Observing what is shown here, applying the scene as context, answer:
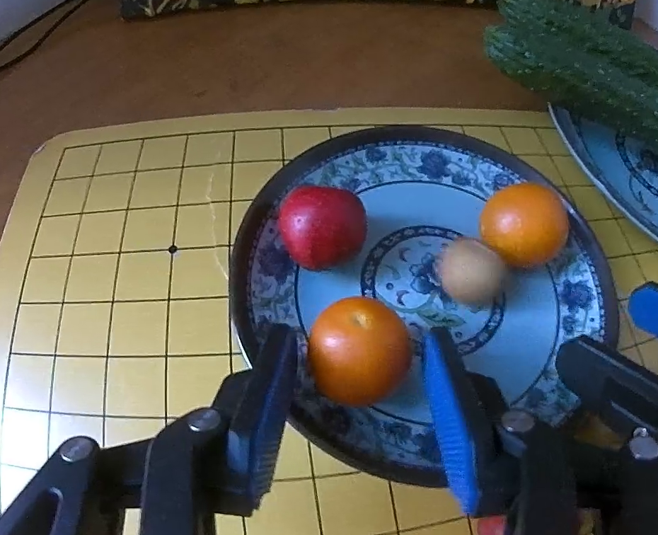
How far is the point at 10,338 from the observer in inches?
5.58

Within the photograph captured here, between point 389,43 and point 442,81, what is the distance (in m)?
0.051

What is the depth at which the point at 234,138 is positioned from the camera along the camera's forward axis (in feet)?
0.660

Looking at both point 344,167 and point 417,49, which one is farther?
point 417,49

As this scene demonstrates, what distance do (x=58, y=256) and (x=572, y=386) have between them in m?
0.200

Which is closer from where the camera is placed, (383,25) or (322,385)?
(322,385)

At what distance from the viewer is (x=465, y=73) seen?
0.248 m

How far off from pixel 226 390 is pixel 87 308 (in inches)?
3.55

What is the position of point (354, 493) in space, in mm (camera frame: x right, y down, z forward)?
(7, 73, 126)

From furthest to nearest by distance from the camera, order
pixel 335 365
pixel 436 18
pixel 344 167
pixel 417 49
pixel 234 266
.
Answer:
pixel 436 18 → pixel 417 49 → pixel 344 167 → pixel 234 266 → pixel 335 365

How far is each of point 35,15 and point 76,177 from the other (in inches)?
9.49

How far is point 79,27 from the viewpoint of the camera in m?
0.269

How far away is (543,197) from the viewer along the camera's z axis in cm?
14.6

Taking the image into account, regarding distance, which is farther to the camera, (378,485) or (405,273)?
(405,273)

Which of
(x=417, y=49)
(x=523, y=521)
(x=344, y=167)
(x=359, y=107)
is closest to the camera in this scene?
(x=523, y=521)

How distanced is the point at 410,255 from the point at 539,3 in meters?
0.183

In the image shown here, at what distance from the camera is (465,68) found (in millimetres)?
251

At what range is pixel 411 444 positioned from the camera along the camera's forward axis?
12.7cm

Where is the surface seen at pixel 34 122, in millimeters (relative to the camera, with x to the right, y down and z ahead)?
(-184, -84, 211)

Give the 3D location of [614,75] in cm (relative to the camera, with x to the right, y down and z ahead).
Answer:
(14.8, -9.7, 17.2)

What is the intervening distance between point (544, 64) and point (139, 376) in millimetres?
224

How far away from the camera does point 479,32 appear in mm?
282

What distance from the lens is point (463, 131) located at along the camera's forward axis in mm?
213
